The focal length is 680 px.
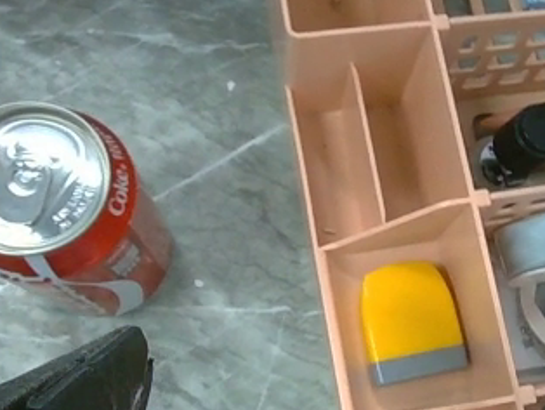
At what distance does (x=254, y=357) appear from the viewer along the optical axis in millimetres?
337

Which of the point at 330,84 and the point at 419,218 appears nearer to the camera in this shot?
the point at 419,218

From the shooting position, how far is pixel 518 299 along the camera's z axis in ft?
1.085

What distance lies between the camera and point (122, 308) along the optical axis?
12.90 inches

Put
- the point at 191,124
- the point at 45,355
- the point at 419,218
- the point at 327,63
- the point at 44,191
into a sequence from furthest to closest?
the point at 191,124, the point at 45,355, the point at 327,63, the point at 419,218, the point at 44,191

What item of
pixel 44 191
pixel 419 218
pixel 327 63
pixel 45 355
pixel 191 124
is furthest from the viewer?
pixel 191 124

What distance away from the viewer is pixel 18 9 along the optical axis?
391 mm

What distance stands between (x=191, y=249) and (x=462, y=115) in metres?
0.162

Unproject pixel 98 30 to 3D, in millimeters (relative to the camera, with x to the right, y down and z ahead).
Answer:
(-91, -92, 388)

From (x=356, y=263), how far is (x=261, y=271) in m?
0.056

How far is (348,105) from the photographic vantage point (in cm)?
34.0

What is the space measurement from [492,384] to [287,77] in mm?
168

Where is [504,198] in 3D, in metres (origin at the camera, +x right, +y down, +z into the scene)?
(0.096, -0.003, 0.274)

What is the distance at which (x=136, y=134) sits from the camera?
371 millimetres

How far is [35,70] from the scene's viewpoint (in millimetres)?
381

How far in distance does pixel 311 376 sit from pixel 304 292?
4.2cm

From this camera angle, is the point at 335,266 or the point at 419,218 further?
the point at 335,266

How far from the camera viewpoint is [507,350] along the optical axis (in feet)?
0.824

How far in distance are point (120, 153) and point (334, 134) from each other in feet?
0.446

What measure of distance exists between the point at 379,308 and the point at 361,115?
0.283 feet

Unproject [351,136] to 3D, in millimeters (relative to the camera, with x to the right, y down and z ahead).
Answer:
(40, -34, 343)

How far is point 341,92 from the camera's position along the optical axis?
1.130ft

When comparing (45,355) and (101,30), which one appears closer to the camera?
(45,355)
